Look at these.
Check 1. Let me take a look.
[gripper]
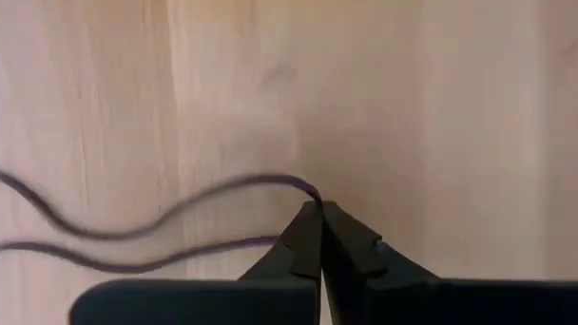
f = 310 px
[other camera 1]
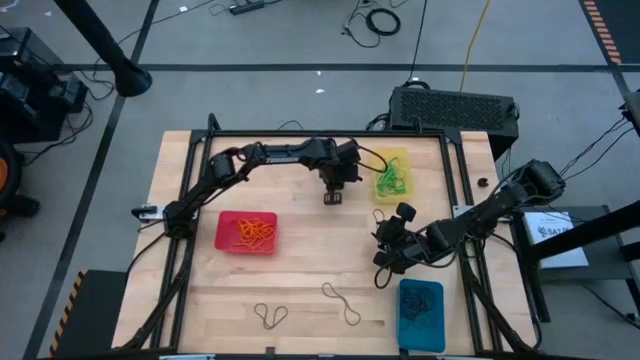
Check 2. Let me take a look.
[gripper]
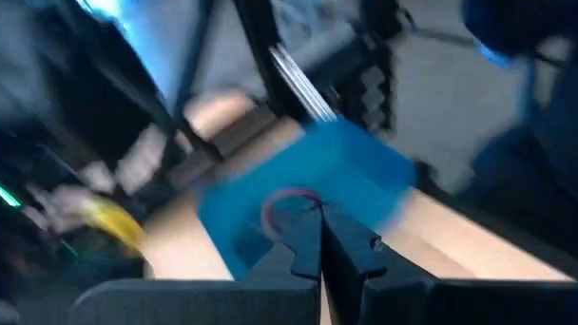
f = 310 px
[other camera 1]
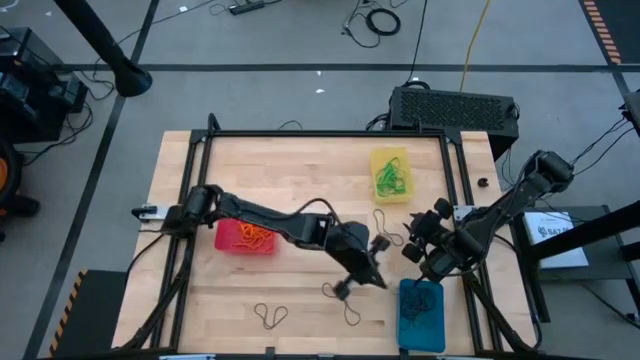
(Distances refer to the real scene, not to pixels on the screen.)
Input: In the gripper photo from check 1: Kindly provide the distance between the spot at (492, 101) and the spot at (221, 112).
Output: 10.2 cm or so.
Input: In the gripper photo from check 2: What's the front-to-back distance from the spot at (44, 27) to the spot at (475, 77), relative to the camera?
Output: Looks like 145.6 cm.
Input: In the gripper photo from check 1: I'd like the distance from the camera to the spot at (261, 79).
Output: Somewhere near 11.5 cm.
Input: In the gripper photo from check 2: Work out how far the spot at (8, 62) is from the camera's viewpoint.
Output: Maybe 12.6 cm.
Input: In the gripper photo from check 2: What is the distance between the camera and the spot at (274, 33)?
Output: Roughly 37.9 cm from the viewpoint.
